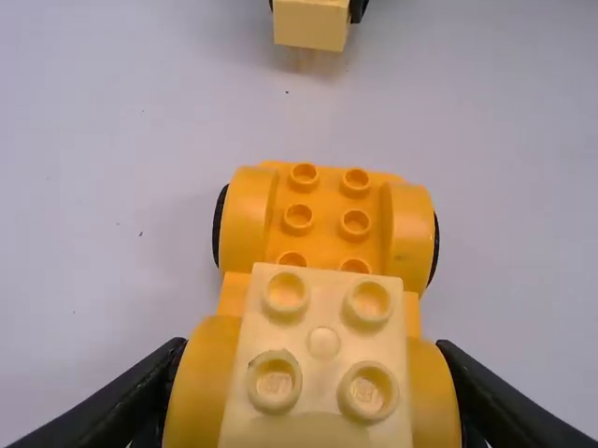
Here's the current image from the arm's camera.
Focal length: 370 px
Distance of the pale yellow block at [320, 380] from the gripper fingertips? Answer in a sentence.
Distance is 1.2 inches.
